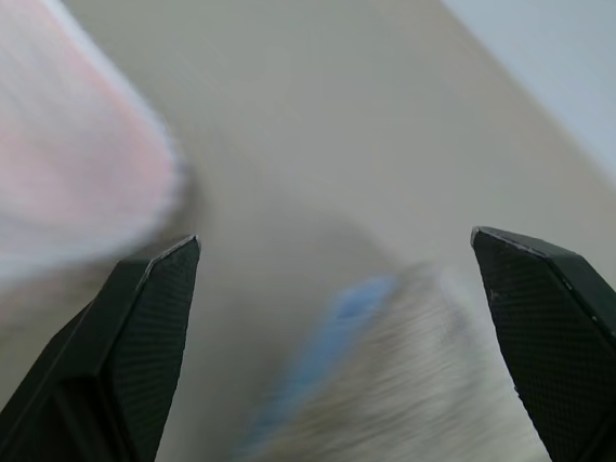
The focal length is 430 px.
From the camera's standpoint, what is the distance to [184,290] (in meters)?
0.09

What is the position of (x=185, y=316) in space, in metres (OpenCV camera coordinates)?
(-0.027, 0.019, 0.093)

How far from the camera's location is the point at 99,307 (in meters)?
0.07

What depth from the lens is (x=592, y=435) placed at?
0.07 metres

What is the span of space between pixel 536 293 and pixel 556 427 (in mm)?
22

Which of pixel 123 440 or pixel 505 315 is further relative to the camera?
pixel 505 315

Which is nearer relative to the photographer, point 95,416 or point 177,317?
point 95,416

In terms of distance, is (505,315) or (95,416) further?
(505,315)

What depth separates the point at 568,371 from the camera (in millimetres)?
70

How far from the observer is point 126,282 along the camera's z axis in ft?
0.23

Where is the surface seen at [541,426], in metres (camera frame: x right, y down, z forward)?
(0.042, 0.035, 0.077)

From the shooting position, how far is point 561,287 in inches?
2.78

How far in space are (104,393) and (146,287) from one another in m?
0.02

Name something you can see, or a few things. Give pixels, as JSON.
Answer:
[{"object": "beige cloth", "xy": [410, 393]}]

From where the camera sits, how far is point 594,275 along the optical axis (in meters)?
0.07

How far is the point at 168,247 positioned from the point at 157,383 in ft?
0.09

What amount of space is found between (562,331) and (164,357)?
0.07m

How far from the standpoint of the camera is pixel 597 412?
64 mm
